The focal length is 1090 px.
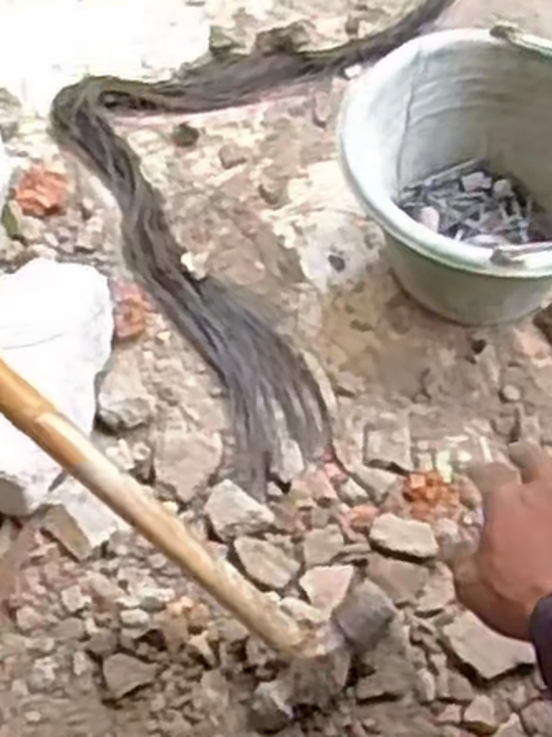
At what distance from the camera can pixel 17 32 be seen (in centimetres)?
116.2

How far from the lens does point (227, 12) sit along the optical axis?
1.206 metres

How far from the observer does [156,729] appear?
792mm

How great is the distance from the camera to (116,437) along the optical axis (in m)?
0.907

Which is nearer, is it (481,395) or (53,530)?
(53,530)

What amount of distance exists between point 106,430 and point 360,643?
0.931 ft

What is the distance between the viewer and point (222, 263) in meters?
1.010

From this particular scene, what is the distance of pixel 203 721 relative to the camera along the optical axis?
2.591 feet

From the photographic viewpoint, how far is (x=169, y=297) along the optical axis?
0.973 metres

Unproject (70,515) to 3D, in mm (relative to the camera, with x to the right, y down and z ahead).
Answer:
(-158, 113, 852)

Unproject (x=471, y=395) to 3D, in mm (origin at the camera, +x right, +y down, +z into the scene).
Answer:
(172, 24, 945)

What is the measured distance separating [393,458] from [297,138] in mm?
370

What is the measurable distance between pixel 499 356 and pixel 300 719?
0.370 meters

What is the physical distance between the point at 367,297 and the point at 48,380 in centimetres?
30.3

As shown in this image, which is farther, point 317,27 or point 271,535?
point 317,27

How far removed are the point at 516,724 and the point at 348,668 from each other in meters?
0.135

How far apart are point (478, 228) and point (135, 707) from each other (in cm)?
50.9

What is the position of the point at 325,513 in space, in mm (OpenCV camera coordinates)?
(40, 116, 872)

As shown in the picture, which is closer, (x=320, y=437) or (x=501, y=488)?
(x=501, y=488)

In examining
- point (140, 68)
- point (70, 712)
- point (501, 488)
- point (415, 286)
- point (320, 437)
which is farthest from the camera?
point (140, 68)

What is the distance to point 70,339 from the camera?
894 mm

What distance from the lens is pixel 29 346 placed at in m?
0.869

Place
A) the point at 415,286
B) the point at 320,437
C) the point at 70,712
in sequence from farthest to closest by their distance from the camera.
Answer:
the point at 415,286, the point at 320,437, the point at 70,712
